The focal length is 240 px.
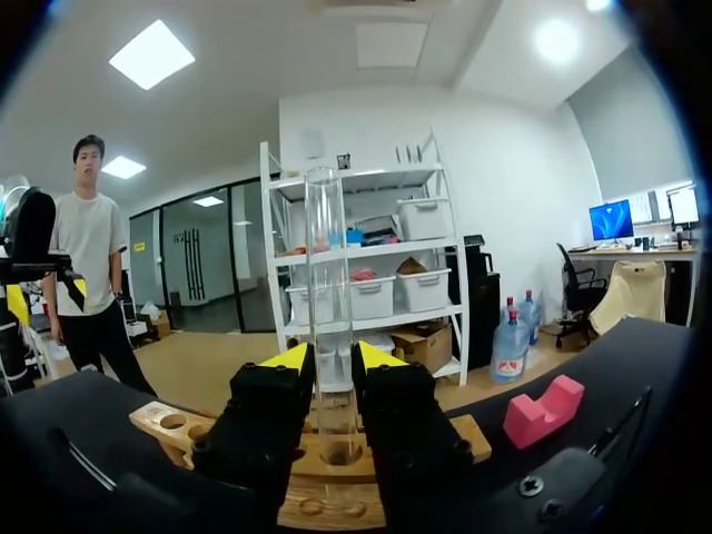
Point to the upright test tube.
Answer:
(325, 256)

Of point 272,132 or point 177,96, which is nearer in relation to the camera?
point 177,96

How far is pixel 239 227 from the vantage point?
126.62 inches

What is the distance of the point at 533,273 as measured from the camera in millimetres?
1687

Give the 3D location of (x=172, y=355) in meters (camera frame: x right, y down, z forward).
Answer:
(-2.078, 1.198, 2.191)

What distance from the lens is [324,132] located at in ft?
5.942

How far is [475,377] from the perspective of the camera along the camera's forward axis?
1.302 metres

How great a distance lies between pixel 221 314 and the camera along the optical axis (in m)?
3.275

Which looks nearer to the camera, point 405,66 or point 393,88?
point 405,66

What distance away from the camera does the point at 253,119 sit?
218.8 cm

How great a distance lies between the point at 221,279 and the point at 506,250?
3.663 meters

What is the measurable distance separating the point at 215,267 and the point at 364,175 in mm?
2891

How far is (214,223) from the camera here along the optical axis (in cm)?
326.2

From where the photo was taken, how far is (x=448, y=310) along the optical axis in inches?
50.14

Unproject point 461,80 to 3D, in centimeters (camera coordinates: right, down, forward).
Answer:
(112.4, -166.6, 149.8)

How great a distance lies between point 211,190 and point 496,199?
149.12 inches

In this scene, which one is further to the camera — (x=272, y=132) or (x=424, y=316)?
(x=272, y=132)

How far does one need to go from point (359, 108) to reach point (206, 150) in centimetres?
224.0
